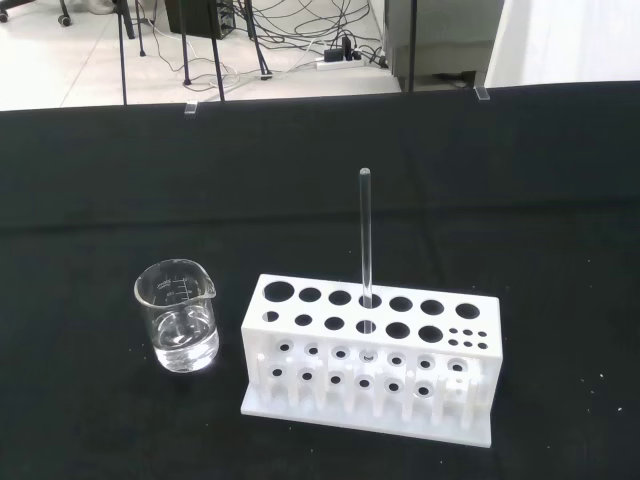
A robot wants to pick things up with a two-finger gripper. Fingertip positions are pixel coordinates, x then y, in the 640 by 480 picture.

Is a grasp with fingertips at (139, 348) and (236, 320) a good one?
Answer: No

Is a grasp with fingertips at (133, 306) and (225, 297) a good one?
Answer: Yes

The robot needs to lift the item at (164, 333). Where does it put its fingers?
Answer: [[130, 316], [223, 290]]

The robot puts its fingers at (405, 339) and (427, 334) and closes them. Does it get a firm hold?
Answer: No

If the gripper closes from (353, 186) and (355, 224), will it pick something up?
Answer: Yes

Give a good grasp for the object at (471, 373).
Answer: [[350, 205], [376, 200]]

